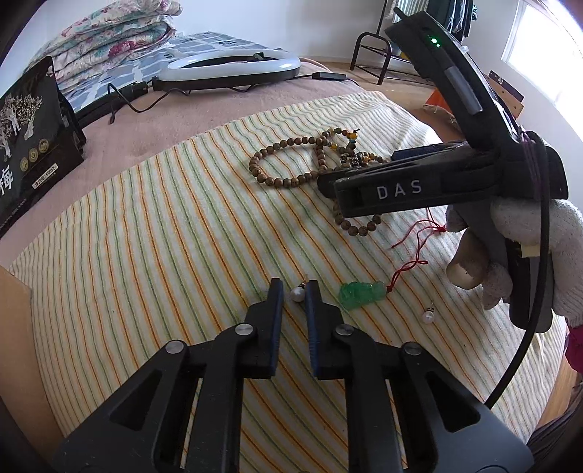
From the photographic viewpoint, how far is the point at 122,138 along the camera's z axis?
0.641 ft

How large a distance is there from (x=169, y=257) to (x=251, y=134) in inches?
5.35

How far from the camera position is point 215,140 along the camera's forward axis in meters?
0.188

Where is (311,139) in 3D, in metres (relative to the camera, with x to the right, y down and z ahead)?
(0.017, -0.080, 0.189)

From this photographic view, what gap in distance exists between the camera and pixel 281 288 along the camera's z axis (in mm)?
110

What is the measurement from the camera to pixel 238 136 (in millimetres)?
194

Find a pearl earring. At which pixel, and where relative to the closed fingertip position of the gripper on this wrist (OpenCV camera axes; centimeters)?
(297, 293), offset (0.3, -0.1, -1.2)

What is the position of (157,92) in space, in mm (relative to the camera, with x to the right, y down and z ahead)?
(-218, -223, 264)

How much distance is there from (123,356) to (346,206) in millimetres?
149

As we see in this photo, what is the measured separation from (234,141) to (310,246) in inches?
4.78

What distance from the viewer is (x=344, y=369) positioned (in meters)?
0.062

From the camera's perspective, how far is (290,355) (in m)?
0.103

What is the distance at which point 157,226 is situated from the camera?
13.4 cm

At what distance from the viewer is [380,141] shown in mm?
219

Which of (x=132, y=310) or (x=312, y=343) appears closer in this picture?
(x=312, y=343)

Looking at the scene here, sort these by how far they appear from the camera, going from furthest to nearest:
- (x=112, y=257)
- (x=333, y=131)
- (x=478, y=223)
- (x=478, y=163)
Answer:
1. (x=333, y=131)
2. (x=112, y=257)
3. (x=478, y=223)
4. (x=478, y=163)

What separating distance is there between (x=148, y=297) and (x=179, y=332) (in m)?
0.029
